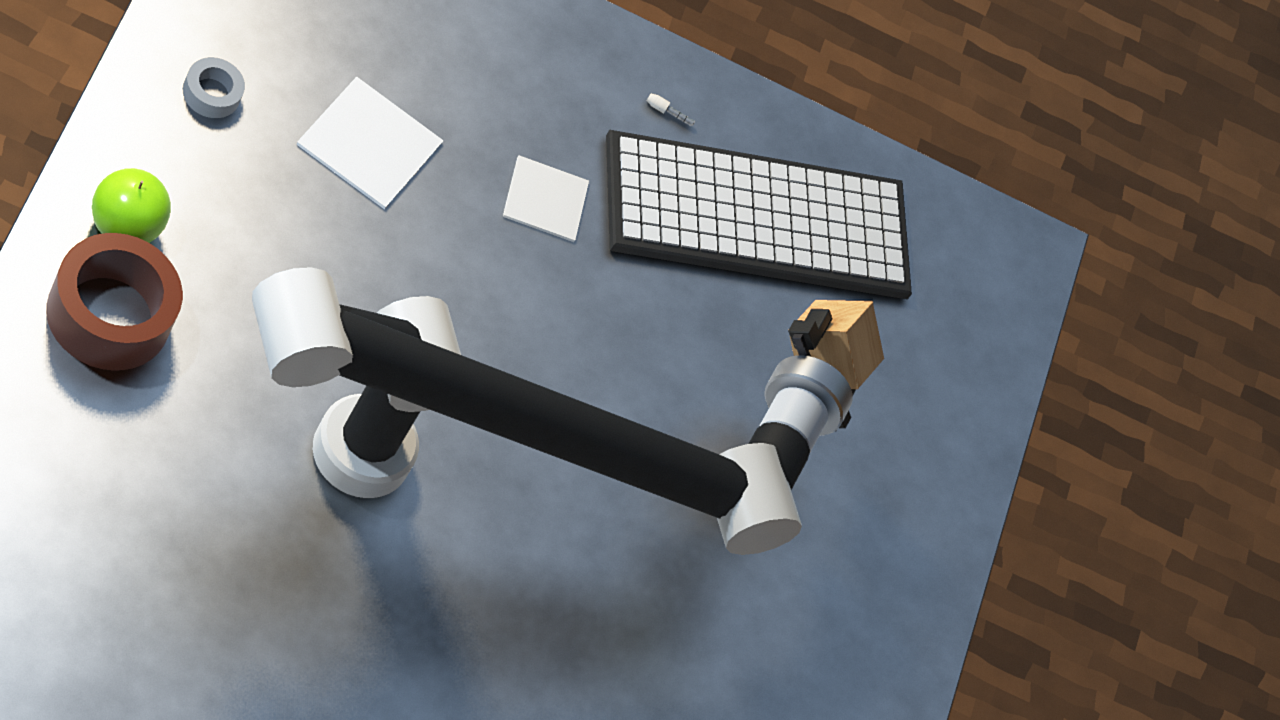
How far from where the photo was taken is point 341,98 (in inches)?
131.95

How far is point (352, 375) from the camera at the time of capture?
115.63 inches

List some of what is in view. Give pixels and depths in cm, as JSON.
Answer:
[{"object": "keyboard", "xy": [756, 215], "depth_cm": 343.2}, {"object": "tile", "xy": [546, 198], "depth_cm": 337.5}]

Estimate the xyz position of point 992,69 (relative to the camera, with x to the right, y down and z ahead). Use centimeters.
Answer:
(46.1, -38.0, 475.0)

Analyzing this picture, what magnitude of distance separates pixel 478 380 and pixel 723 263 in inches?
19.18

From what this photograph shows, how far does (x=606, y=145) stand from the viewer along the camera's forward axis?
11.259 feet

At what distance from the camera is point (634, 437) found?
3035 millimetres

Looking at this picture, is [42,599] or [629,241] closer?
[42,599]

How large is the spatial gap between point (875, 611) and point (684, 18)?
150.3 centimetres

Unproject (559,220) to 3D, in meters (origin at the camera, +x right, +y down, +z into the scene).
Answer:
(-0.075, -0.129, 3.367)

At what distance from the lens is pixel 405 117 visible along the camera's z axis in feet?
11.042

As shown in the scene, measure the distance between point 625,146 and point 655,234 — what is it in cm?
9.7

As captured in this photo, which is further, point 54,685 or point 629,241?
point 629,241

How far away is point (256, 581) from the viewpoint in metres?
3.075

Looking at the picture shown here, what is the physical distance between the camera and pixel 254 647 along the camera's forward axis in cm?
304.3

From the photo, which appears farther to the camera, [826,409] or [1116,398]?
[1116,398]

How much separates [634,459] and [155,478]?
412 mm

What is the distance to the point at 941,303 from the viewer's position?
3477 mm
